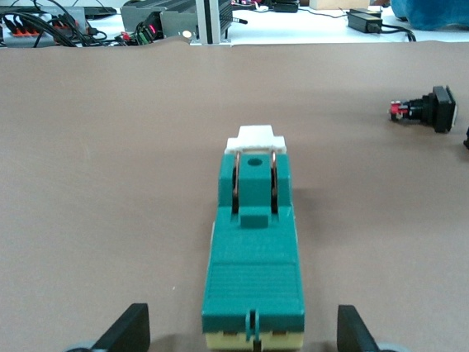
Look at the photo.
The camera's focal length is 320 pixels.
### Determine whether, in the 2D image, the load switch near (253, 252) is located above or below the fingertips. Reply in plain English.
In the 2D image, the load switch near (253, 252) is above the fingertips.

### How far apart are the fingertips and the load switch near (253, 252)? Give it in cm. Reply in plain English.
The load switch near (253, 252) is located 3.9 cm from the end effector's fingertips.

